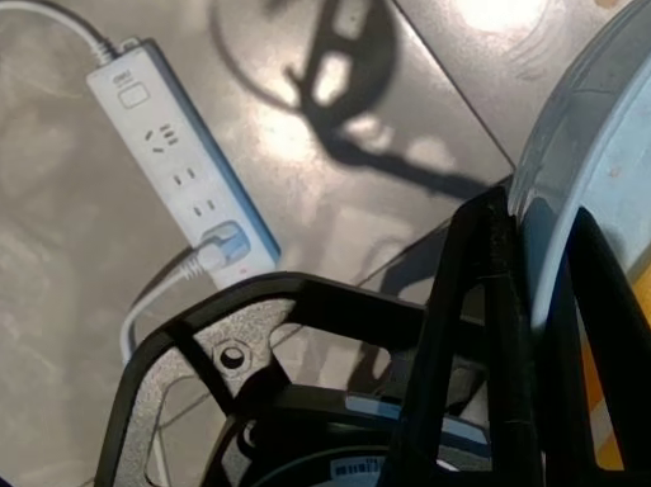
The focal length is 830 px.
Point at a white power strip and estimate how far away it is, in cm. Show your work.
Pixel: (136, 88)
Edges: (153, 188), (217, 148)
Size in the image = √((217 - 153)² + (188 - 148)²) = 75 px
Physical size ≈ 6.0 cm
Distance = focal length × physical size / size in the image = 830 × 6.0 / 75 = 66.4 cm
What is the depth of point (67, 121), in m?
0.670
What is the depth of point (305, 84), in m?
0.685
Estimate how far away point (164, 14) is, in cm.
65.7
